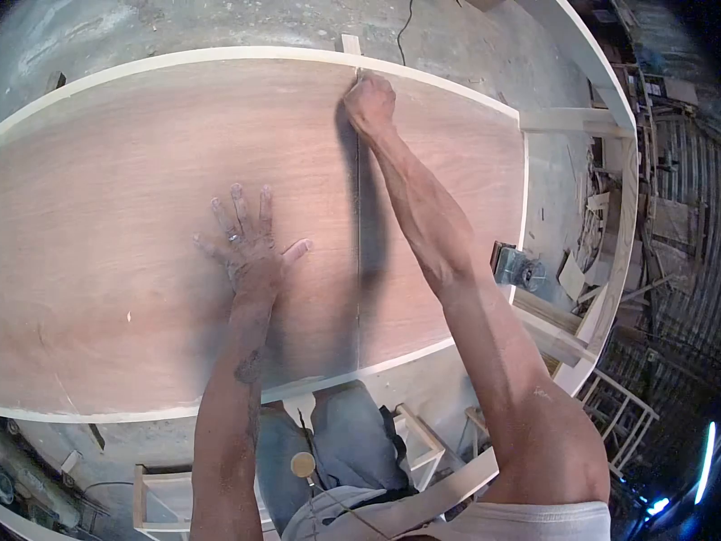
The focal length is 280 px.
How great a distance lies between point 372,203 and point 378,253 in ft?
0.300

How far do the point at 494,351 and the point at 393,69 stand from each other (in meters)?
0.574

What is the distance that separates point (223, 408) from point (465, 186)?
22.65 inches

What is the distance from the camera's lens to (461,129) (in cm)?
51.0

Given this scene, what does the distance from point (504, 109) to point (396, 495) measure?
93.1 centimetres

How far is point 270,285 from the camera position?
0.348 m

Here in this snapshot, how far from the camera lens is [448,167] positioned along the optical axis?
0.508 metres

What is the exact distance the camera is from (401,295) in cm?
55.4

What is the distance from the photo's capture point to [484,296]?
0.235m

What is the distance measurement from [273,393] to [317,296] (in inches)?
9.07

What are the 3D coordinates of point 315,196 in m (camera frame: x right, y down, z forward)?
(-0.069, -0.116, 0.415)

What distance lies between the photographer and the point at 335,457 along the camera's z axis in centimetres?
45.8

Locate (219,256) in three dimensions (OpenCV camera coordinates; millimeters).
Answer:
(-196, -20, 352)

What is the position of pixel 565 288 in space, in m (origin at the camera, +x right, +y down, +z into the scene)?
(2.178, 0.170, 2.332)

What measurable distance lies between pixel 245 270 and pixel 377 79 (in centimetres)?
33.4

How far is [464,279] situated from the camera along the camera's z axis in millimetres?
266

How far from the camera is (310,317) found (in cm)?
47.2

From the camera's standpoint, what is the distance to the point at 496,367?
0.184 meters
